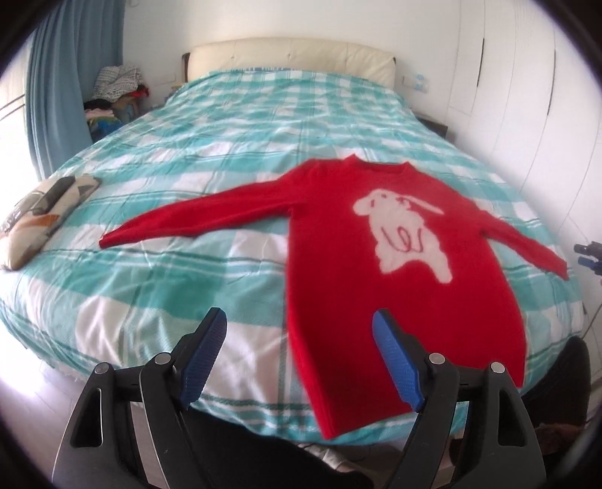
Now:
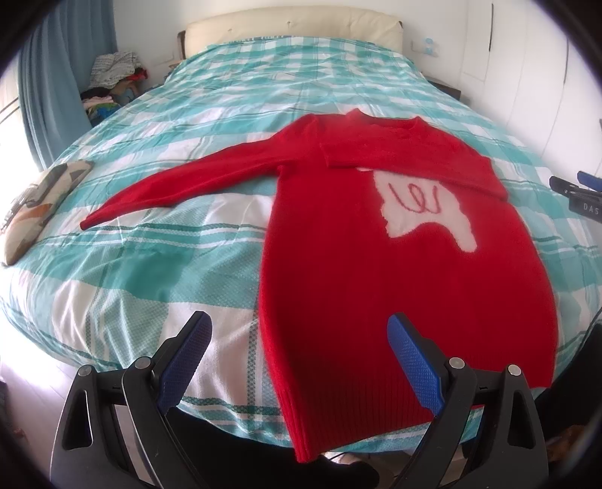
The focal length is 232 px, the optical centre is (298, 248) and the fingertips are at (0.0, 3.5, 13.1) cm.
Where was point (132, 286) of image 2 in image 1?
[169, 306]
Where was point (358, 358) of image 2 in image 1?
[363, 361]
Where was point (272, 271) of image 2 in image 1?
[294, 297]
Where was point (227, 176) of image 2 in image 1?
[243, 214]
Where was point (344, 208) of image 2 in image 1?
[346, 248]
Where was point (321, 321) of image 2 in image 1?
[334, 335]
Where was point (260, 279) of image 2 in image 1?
[285, 304]
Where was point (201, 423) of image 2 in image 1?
[232, 424]
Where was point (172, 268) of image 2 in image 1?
[204, 292]
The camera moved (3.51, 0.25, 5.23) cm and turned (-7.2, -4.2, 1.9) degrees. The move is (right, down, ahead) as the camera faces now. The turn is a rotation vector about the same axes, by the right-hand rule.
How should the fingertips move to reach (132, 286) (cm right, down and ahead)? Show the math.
Match in image 1: (169, 306)
Lens distortion: too large to triangulate
Estimated depth ~ 16.9 cm
Right of the camera ~ -15.1 cm
Down from the camera ~ 3.4 cm
Offset = (right, down, depth) - fingertips = (-15.1, 3.4, 16.9) - (0.0, 3.5, 13.1) = (-15.1, -0.1, 3.8) cm
Would closing now pinch that exact spot? no
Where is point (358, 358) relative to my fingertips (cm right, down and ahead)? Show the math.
Match in image 1: (363, 361)
Lens distortion: too large to triangulate
Estimated depth ~ 13.6 cm
Right of the camera ~ 4.0 cm
Down from the camera ~ 7.2 cm
Offset = (right, down, depth) - fingertips = (4.0, 7.2, 13.6) - (0.0, 3.5, 13.1) = (4.0, 3.7, 0.5) cm
Would closing now pinch that exact spot? no
